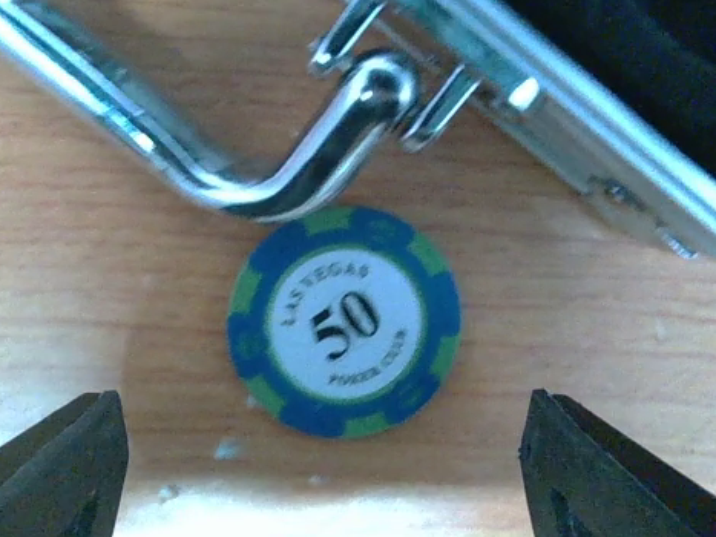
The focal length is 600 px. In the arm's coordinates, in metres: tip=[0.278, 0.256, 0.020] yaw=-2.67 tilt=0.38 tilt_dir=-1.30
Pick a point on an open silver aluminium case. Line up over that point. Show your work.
Open silver aluminium case: at (548, 100)
Where the gripper would land: (321, 407)
Offset right in the image ≈ 0.026 m
Offset up in the image ≈ 0.049 m
Image right, in the arm's axes = (cos(yaw), sin(yaw)) = (cos(-2.67), sin(-2.67)) = (-0.891, -0.454)
Image up, in the arm's axes = (-sin(yaw), cos(yaw)) = (0.454, -0.891)
Move = offset right · image right + offset up · image up = 0.026 · (-0.891, -0.454) + 0.049 · (0.454, -0.891) = (-0.001, -0.055) m
Target = tip + move = (0.278, 0.256) + (-0.001, -0.055) = (0.277, 0.201) m
Distance to move = √((-0.001)² + (-0.055)²) = 0.055 m
Lined up to begin with (within 0.02 m)? 0.055 ≥ 0.02, so no
